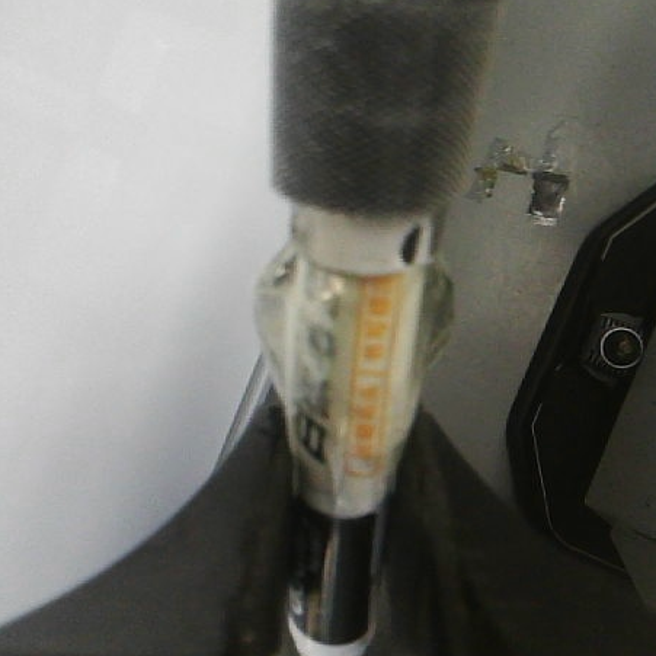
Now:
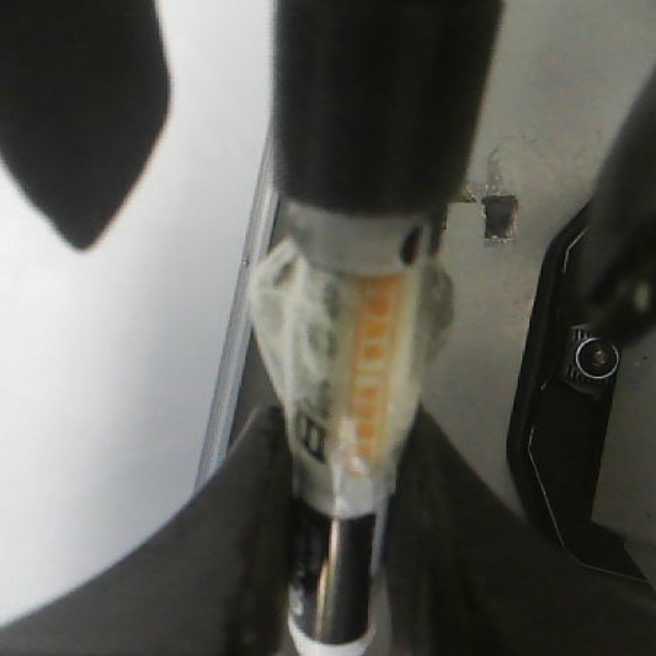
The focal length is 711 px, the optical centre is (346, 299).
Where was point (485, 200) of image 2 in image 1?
[536, 174]
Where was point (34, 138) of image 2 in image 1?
moved
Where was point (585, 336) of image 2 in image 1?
[613, 325]
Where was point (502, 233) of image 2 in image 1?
[546, 211]
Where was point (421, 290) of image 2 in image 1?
moved
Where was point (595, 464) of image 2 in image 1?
[598, 450]
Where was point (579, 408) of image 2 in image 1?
[592, 394]
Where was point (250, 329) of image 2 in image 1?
hidden
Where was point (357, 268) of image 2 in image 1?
moved
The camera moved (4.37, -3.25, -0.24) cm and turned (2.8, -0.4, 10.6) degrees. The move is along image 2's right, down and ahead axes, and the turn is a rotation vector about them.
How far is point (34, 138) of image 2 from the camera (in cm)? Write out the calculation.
Same point in image 1: it moved, so can't triangulate
Depth ≈ 6.2 cm
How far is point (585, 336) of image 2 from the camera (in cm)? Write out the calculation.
Same point in image 1: (613, 325)
Lens distortion: small
Without the rotation = (613, 325) rotated by (-2.8, 0.4, -10.6) degrees = (622, 310)
Shift in x = 622 − 585 = 37 px
Pixels from centre = 622 − 346 = 276 px
Depth = (focal length × move right − pixels from centre × move ahead) ÷ shift = (711 × 4.37 − 276 × (-0.24)) ÷ 37 = (3107.07 − (-66.24)) ÷ 37 = 3173.31 ÷ 37 = 85.8 cm
